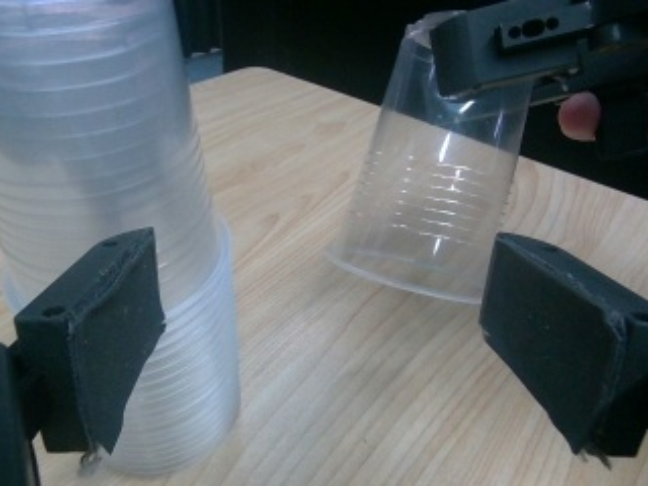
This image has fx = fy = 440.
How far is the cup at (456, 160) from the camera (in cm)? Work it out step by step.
True span ≈ 5.1 cm
Edge pixels: (375, 132), (511, 180)
Apparent span = √((511 - 375)² + (180 - 132)²) = 144 px
Depth = focal length · true span / apparent span = 440 · 5.1 / 144 = 15.6 cm
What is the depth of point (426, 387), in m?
0.211
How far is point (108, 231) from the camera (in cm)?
10.5
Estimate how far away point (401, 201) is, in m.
0.154
